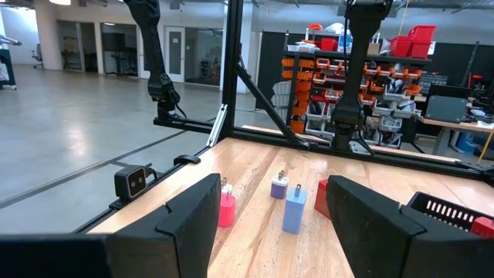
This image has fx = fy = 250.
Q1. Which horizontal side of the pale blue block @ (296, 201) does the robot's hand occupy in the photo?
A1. left

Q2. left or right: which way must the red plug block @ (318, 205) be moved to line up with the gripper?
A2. left

